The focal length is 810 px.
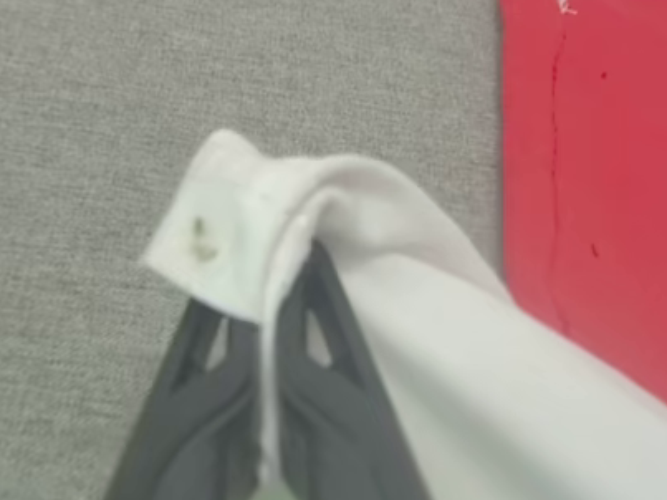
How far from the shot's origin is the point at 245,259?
0.302 ft

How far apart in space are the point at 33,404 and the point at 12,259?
36 millimetres

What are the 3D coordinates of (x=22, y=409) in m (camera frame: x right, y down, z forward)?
(-0.059, 0.030, 0.155)

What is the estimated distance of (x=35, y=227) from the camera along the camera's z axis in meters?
0.182

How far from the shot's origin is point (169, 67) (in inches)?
8.90

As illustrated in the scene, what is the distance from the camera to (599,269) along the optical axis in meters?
0.200

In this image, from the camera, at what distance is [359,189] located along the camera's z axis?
0.105 metres

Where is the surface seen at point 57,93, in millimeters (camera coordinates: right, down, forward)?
(-73, -41, 210)

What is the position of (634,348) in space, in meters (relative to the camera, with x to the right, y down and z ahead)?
(0.067, 0.022, 0.187)

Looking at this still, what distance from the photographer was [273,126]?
21.7 cm

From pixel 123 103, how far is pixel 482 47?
0.119 m

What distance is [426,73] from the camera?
0.809 ft

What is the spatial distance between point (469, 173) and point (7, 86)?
124 millimetres

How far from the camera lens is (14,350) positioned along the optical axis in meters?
0.162

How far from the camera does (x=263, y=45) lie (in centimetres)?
24.1
